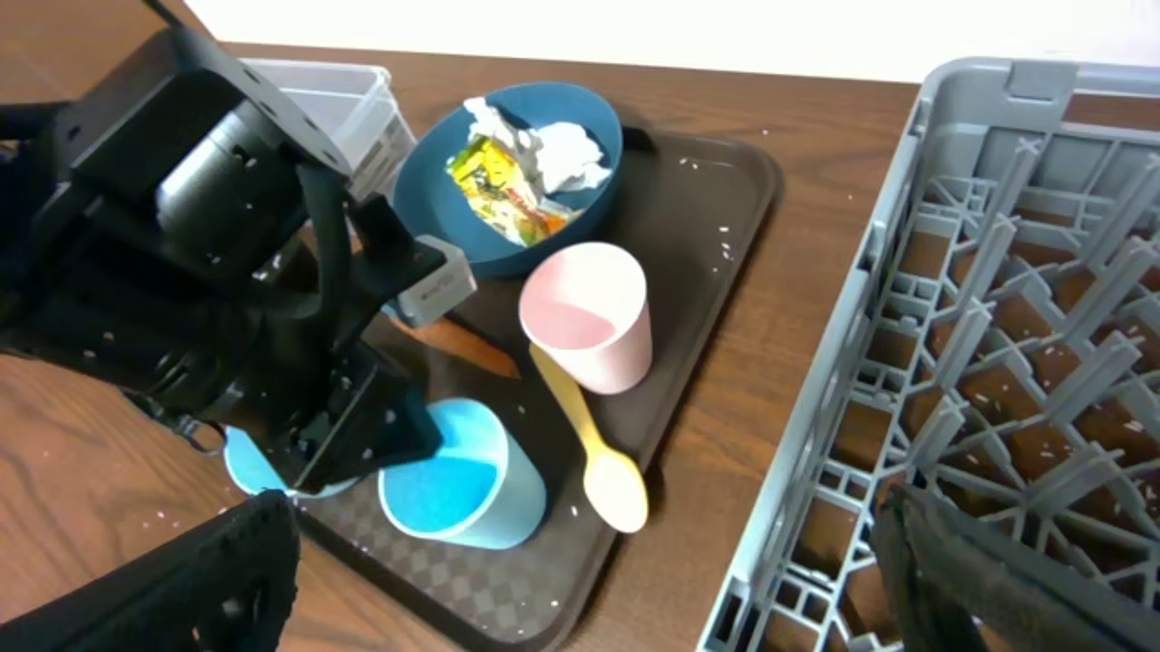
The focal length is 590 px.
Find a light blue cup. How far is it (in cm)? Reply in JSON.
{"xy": [461, 498], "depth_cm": 33.8}
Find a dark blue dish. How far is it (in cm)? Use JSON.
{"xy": [546, 102], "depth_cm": 52.7}
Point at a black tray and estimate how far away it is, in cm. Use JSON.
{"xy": [501, 598], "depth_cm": 35.4}
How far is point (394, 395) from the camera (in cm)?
26.8
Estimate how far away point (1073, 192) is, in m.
0.364
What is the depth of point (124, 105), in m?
0.177
